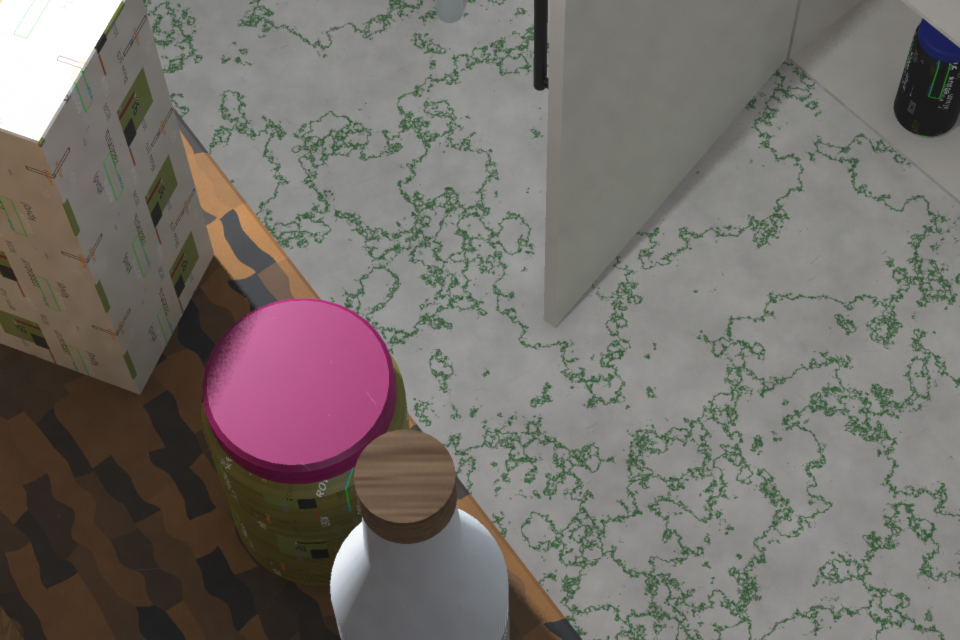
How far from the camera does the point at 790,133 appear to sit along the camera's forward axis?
2032mm

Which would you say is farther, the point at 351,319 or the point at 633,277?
the point at 633,277

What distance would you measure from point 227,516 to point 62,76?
0.221m

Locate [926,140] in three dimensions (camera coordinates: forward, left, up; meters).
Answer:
(2.018, -0.452, 0.182)

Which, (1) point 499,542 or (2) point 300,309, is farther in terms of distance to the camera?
(1) point 499,542

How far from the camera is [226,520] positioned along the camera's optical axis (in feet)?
2.726

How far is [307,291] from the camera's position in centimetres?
88.0

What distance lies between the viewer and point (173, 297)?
85.7 centimetres

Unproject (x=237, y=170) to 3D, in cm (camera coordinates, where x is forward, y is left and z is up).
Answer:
(202.4, 24.6, 15.2)

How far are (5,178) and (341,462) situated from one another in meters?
0.158

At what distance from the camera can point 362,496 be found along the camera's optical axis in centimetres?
58.6

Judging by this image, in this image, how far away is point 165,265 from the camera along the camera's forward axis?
83.4 cm

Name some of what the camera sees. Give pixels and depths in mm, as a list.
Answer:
- jar (298, 427): 719 mm

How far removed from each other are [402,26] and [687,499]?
60.5cm

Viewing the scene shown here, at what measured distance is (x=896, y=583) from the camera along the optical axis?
1808 mm

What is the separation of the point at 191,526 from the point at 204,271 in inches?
4.74

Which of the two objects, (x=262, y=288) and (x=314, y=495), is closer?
(x=314, y=495)

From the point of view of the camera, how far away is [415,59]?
2082 millimetres
